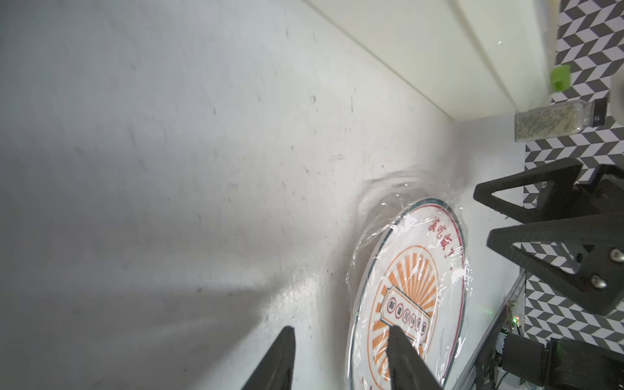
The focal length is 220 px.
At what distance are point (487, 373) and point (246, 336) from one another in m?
0.432

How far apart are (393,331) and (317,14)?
0.475ft

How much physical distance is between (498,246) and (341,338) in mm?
144

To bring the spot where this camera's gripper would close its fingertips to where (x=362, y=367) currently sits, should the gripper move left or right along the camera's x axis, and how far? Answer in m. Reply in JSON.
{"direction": "right", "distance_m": 0.027}

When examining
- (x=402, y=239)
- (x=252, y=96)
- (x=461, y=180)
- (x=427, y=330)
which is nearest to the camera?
(x=252, y=96)

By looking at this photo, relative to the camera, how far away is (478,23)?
0.319ft

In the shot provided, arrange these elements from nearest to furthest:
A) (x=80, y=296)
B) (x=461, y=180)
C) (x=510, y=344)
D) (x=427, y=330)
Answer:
1. (x=80, y=296)
2. (x=427, y=330)
3. (x=461, y=180)
4. (x=510, y=344)

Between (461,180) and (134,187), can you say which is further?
(461,180)

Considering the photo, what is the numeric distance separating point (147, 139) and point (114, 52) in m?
0.026

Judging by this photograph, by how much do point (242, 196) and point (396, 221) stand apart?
0.102 m

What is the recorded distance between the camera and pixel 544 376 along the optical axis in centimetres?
30.7

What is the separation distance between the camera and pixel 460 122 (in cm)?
24.8

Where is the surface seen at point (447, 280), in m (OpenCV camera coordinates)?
(0.130, 0.077, 0.220)

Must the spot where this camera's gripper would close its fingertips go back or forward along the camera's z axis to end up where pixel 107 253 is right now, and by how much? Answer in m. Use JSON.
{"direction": "back", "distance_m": 0.025}

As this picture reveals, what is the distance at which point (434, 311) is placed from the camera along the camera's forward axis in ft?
0.682

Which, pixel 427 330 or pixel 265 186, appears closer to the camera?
pixel 265 186

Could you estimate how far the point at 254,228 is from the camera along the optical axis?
102 mm

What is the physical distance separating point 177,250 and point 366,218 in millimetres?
111

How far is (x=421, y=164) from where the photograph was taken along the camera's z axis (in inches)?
7.76

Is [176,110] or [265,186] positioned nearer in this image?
[176,110]

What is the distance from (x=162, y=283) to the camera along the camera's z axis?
8.0 centimetres

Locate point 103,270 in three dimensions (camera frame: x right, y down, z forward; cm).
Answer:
(-6.9, 2.1, 7.0)

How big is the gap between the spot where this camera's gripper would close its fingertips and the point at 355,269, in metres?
0.055

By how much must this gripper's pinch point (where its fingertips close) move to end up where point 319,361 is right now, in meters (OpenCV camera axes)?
(0.000, 0.042, 0.038)

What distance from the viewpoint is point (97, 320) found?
0.227ft

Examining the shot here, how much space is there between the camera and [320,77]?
121mm

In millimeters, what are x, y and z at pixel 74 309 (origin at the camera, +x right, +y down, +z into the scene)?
(-74, 31, 66)
